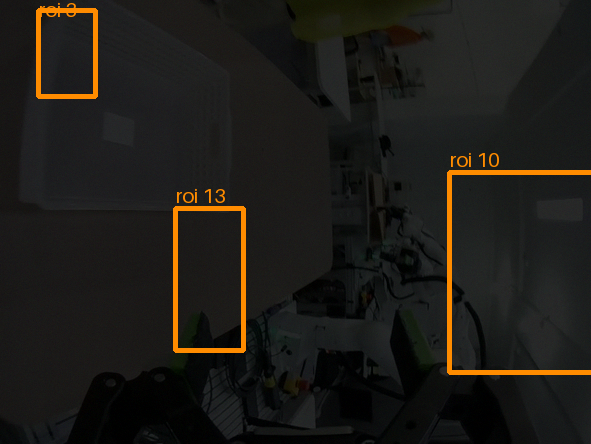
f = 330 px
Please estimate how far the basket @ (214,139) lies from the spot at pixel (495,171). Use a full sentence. The straight-line distance between the basket @ (214,139) and the spot at pixel (495,171) is 4.80m.
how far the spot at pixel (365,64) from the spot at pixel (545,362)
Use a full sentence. Measured point to point, the spot at pixel (365,64) and the spot at pixel (545,362) are 3.97m apart.
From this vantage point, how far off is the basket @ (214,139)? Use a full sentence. The distance from the camera to the basket @ (214,139) is 0.46m.
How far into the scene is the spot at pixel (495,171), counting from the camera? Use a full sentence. The distance from the camera to the spot at pixel (495,171) is 4.16m.
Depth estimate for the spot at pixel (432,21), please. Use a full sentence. The spot at pixel (432,21) has a depth from the camera of 3.92m.
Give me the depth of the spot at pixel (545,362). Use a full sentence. Relative to the camera, the spot at pixel (545,362) sits at a depth of 2.33m.
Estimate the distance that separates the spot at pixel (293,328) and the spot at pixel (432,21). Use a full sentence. A string stretched from the spot at pixel (293,328) to the spot at pixel (432,21) would measure 4.80m.
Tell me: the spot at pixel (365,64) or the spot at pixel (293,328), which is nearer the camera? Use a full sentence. In the comparison between the spot at pixel (365,64) and the spot at pixel (293,328), the closer to the camera is the spot at pixel (293,328).
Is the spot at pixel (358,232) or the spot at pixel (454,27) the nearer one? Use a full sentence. Of the spot at pixel (358,232) and the spot at pixel (454,27), the one in front from the camera's view is the spot at pixel (358,232).
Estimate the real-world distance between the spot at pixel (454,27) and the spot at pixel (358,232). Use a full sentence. Measured in 3D, the distance from the spot at pixel (454,27) to the spot at pixel (358,232) is 3.48m.
